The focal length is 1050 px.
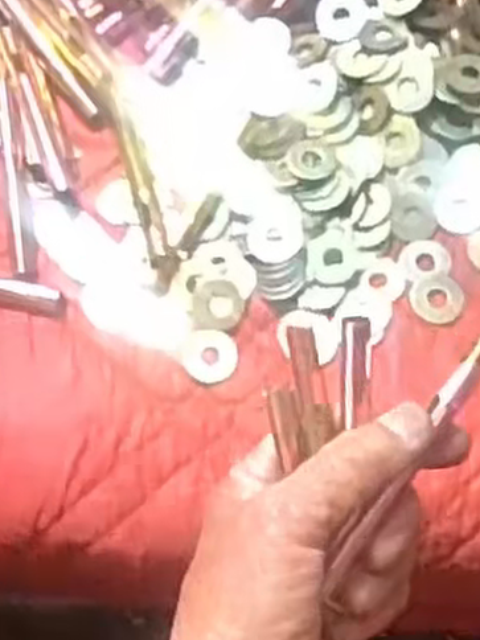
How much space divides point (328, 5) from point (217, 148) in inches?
3.28

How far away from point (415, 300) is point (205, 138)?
0.393 feet

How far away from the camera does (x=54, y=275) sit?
44.9 cm

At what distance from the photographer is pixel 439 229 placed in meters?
0.452

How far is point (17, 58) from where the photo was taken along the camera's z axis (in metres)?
0.487

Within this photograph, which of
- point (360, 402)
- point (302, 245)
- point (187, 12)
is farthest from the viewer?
point (187, 12)

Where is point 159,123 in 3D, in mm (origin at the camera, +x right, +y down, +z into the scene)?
(-36, -87, 477)

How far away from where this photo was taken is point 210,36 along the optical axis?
0.492m

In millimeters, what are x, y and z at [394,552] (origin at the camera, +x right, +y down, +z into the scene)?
(50, 75, 335)

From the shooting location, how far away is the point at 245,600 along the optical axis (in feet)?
0.996

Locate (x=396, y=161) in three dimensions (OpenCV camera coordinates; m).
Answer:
(0.068, -0.068, 0.462)

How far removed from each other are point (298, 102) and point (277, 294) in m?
0.092

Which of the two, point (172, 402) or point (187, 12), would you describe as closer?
point (172, 402)

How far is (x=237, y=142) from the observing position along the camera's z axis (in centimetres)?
47.0

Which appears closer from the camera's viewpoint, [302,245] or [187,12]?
[302,245]

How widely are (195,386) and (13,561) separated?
0.102 meters

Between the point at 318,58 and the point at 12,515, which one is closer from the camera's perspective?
the point at 12,515

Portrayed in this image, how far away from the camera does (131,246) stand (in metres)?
0.452

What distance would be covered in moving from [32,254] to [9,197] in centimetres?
2.7

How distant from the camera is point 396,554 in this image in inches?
13.24

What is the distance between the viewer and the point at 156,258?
1.432 ft

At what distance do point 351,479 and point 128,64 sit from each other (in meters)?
0.251

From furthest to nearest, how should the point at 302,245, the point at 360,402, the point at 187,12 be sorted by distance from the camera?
the point at 187,12 → the point at 302,245 → the point at 360,402
